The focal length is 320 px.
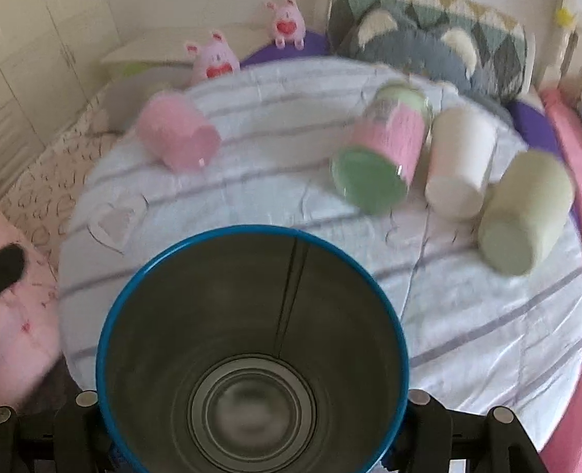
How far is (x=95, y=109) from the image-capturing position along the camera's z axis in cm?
116.5

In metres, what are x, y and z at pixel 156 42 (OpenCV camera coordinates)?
(-0.617, -0.964, 1.244)

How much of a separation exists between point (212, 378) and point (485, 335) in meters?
0.19

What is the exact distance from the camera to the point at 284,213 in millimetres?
260

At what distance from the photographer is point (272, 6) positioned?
751mm

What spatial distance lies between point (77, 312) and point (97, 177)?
163 mm

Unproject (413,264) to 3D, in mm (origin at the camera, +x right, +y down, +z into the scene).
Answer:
(94, 20, 230)

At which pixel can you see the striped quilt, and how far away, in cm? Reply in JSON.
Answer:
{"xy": [488, 315], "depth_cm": 20.1}

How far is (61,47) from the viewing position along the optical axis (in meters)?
1.19

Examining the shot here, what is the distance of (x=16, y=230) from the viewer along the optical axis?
60.6cm

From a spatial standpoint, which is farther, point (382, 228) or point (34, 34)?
point (34, 34)

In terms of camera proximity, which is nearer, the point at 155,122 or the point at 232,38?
the point at 155,122

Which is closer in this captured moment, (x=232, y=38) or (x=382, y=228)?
(x=382, y=228)

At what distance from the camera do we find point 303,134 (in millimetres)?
324

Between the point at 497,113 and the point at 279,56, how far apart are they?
23.67 inches

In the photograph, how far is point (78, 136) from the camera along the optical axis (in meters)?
1.09

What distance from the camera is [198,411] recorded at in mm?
112

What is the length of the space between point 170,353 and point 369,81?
42.8cm
